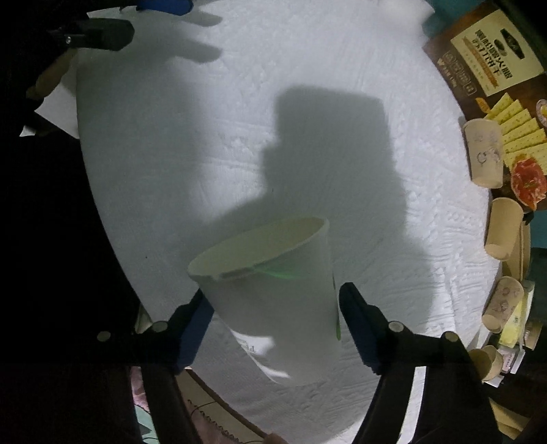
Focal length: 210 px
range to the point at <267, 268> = 6.5 cm.
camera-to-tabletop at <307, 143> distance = 14.4 cm.
